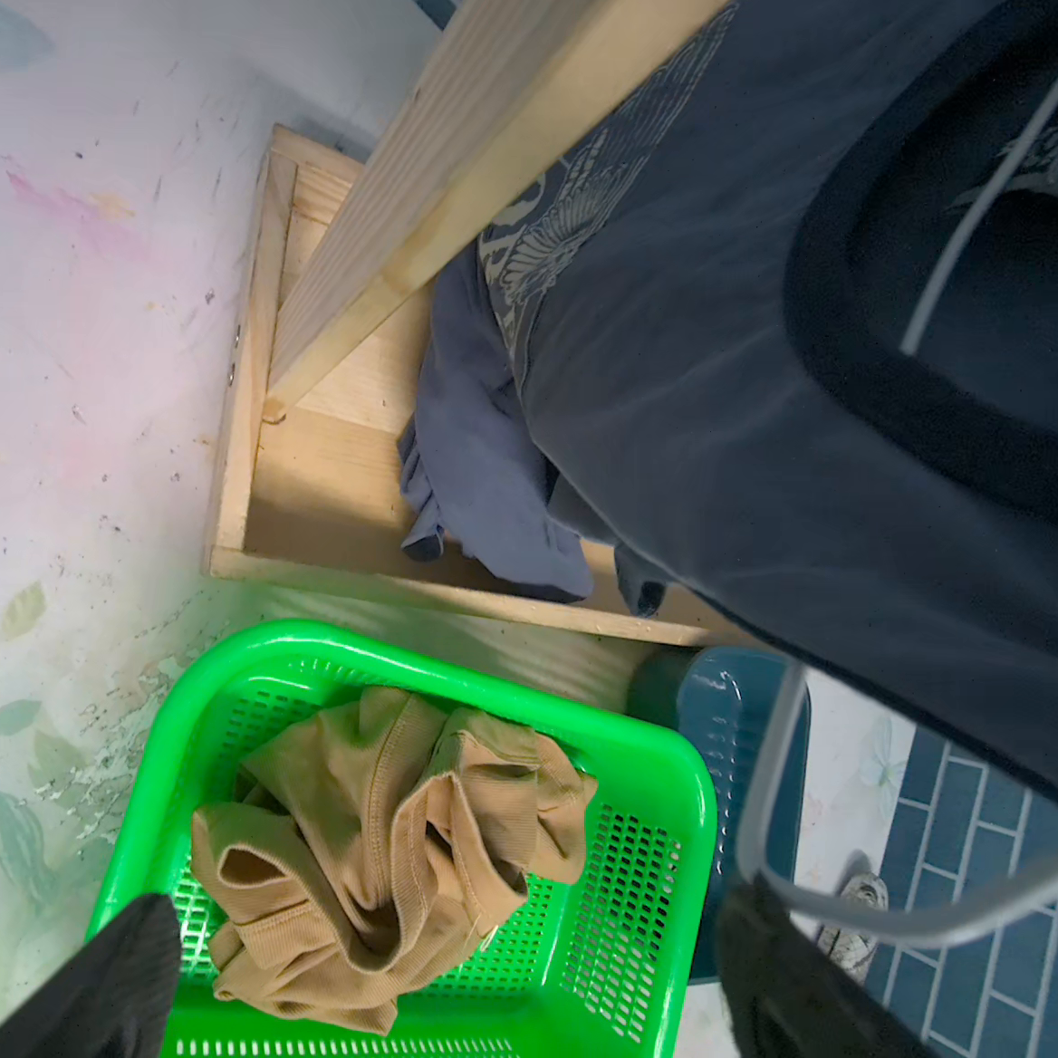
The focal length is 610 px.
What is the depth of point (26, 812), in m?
0.331
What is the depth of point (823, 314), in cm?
16.0
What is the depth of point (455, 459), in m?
0.374
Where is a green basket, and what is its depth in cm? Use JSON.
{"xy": [574, 984], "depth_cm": 46.1}
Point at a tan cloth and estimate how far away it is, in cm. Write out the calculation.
Pixel: (399, 818)
Edge pixels: (281, 734), (464, 960)
Size in the image = √((464 − 281)² + (960 − 734)²) = 291 px
True size ≈ 16.1 cm
Depth = focal length × true size ÷ size in the image = 610 × 16.1 ÷ 291 = 33.7 cm
